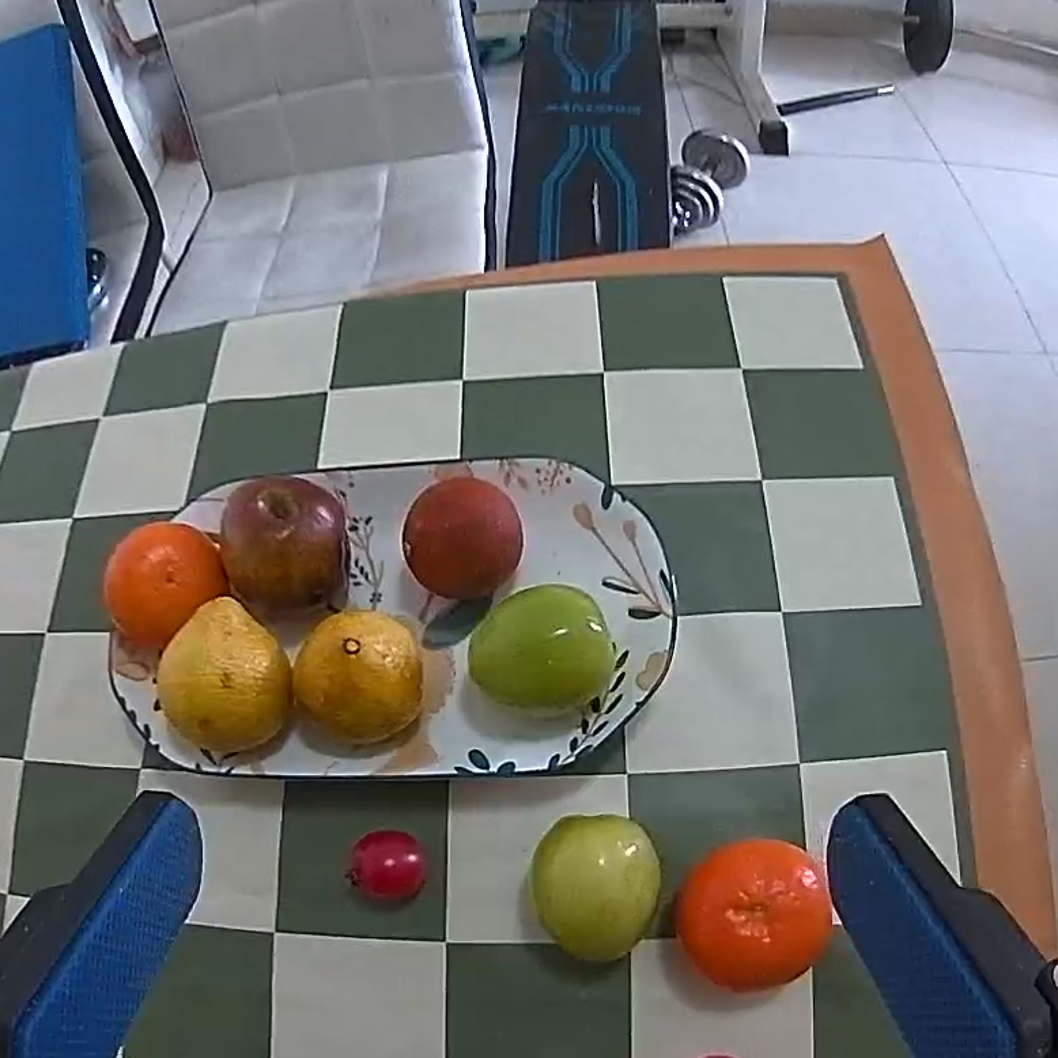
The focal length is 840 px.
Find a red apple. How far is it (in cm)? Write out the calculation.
Pixel: (286, 526)
Edge pixels: (282, 476), (282, 608)
Size in the image = 608 − 476 = 132 px
Actual size ≈ 6.1 cm
Distance = focal length × actual size ÷ size in the image = 840 × 6.1 ÷ 132 = 38.8 cm
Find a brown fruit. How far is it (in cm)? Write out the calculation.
Pixel: (460, 526)
Edge pixels: (463, 476), (463, 597)
Size in the image = 597 − 476 = 121 px
Actual size ≈ 5.4 cm
Distance = focal length × actual size ÷ size in the image = 840 × 5.4 ÷ 121 = 37.5 cm
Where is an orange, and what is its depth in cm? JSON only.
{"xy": [755, 919], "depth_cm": 29.0}
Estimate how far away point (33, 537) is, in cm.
46.0
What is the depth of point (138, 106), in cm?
166.2
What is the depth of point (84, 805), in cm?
38.2
